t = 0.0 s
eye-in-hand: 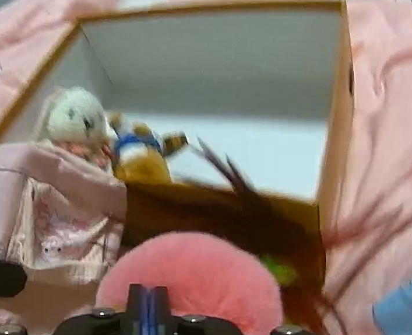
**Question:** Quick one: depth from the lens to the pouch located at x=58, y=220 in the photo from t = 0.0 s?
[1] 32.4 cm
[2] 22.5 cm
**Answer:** 2

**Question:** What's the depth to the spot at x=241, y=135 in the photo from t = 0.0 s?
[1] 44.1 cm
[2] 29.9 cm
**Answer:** 1

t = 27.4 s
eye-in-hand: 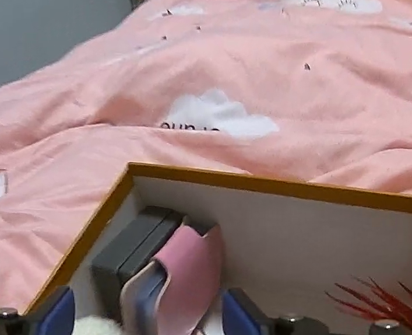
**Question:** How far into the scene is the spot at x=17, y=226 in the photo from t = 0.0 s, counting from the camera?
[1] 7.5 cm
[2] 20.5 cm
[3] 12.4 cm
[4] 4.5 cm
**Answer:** 2

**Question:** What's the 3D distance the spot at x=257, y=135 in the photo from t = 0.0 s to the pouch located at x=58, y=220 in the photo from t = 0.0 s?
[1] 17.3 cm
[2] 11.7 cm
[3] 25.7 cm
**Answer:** 3

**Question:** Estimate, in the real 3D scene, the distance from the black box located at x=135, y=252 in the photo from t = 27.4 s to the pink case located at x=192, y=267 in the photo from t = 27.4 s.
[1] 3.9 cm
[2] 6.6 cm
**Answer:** 1

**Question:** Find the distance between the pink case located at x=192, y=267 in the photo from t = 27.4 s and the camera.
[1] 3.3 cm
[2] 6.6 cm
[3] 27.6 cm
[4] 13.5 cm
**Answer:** 3

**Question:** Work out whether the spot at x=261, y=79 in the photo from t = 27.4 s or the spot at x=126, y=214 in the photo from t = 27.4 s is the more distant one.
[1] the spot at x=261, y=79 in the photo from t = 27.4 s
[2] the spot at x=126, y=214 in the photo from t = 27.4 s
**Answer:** 1

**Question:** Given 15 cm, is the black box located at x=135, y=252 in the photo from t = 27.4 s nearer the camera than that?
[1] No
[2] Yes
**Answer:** 1

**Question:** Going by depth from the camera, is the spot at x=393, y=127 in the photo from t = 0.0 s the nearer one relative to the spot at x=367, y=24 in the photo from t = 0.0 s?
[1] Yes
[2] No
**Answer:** 1

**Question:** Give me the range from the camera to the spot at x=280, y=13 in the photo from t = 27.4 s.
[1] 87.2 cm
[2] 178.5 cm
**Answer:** 1

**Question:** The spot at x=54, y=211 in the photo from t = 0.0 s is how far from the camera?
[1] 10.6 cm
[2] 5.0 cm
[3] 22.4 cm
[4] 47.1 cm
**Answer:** 3

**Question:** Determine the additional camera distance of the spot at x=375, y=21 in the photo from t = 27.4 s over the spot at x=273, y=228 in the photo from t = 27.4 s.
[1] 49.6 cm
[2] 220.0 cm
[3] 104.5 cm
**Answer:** 1

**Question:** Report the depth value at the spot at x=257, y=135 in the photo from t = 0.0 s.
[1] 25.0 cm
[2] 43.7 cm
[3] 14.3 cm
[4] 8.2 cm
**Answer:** 2

